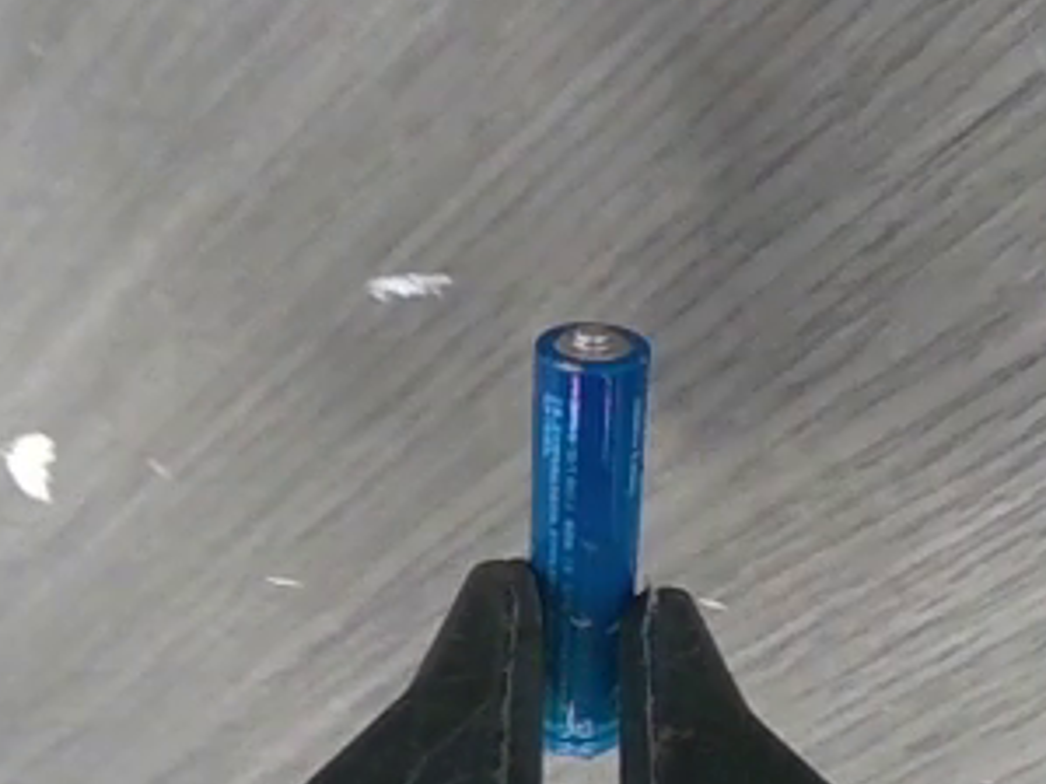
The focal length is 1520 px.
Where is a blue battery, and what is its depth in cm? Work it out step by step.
Position in the image: (589, 358)
Endpoints: (574, 754), (595, 324)
Size in the image = sqrt((595 - 574)^2 + (754 - 324)^2) = 431 px
Real size: about 4.0 cm
Distance from the camera = focal length * real size / size in the image = 1520 * 4.0 / 431 = 14.1 cm
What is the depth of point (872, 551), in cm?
17.1
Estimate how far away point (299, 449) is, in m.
0.187
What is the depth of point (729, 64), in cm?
14.9
